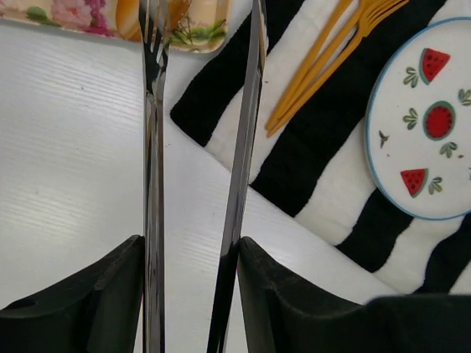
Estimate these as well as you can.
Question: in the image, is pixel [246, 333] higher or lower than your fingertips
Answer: Lower

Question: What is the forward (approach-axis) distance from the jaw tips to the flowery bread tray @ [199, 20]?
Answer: Around 9.1 in

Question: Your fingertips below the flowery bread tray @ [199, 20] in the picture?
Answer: Yes

